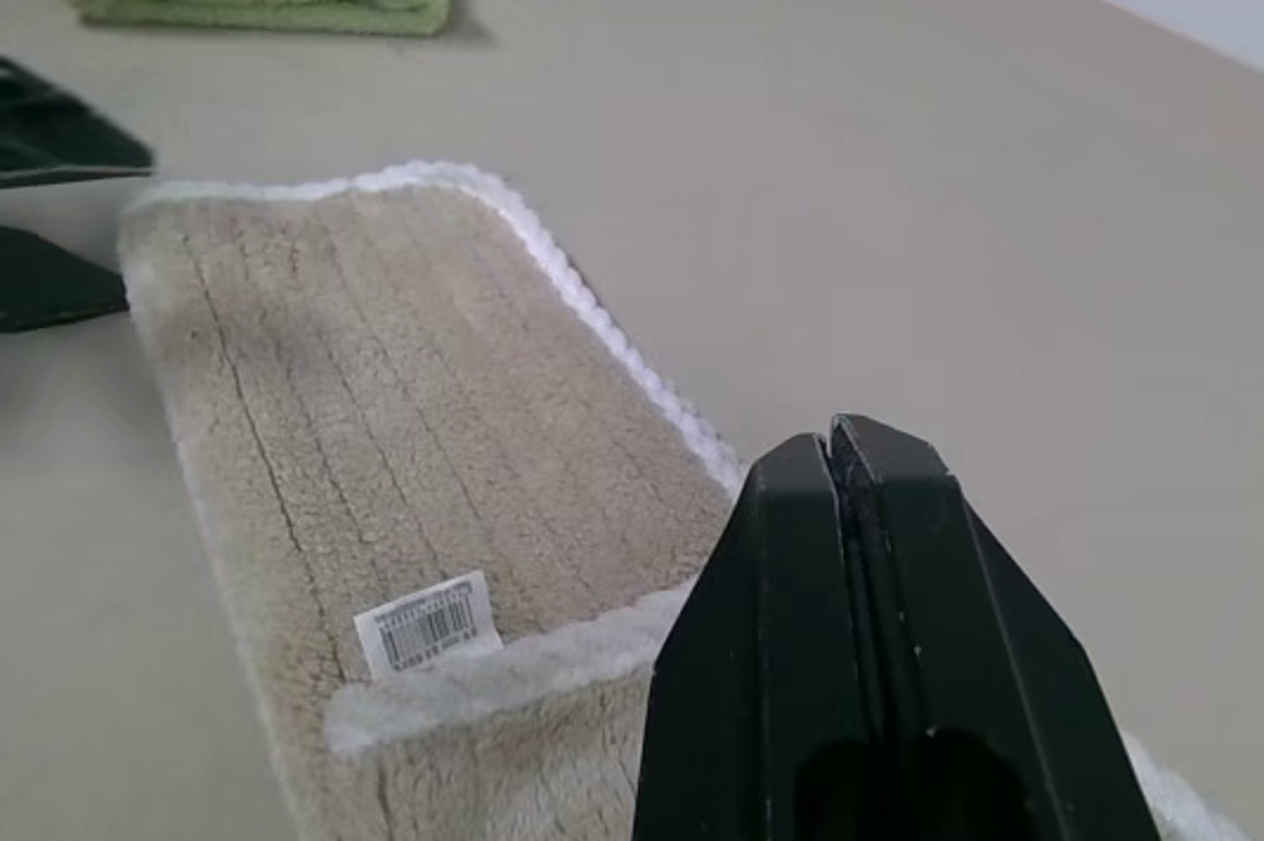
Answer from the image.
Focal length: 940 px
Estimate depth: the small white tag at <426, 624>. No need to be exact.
approximately 18 centimetres
